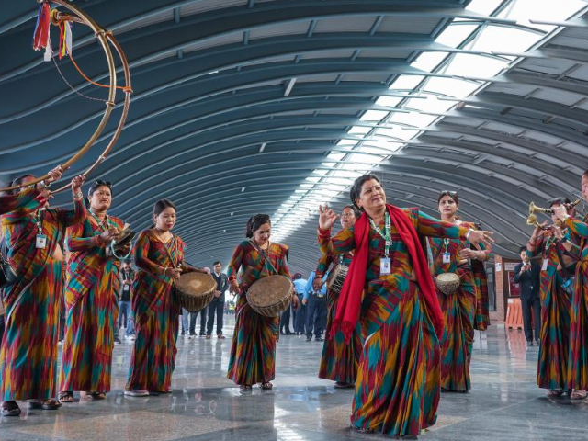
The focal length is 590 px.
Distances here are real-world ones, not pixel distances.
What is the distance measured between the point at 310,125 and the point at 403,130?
4.50 meters

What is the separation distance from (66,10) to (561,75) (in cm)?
1468

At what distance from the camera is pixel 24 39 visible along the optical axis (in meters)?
10.1

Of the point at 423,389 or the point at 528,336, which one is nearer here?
the point at 423,389

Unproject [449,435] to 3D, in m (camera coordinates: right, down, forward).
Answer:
(0.99, 1.36, 3.74)

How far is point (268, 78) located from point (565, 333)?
12329mm

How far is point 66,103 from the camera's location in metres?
13.6

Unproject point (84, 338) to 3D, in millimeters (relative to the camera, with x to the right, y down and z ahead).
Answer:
(-1865, 1053, 5212)

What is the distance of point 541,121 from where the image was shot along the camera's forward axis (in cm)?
2155

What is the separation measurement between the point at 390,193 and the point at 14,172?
24317 mm

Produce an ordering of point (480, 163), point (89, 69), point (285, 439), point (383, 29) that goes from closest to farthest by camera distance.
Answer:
1. point (285, 439)
2. point (89, 69)
3. point (383, 29)
4. point (480, 163)

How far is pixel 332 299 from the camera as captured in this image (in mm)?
6857

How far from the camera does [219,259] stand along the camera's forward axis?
220 feet

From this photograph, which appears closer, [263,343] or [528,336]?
[263,343]

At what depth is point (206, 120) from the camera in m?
19.4

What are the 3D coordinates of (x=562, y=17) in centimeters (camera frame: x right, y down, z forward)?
(658, -496, 1453)

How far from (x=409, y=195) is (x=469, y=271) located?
29.3 metres

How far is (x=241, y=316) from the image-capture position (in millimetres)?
6252

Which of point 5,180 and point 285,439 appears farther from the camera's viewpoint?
point 5,180

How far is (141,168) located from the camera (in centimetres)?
2031

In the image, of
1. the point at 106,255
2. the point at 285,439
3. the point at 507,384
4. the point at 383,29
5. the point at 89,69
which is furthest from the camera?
the point at 383,29

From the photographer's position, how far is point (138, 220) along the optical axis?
92.2 feet

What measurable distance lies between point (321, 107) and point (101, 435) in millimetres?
17265
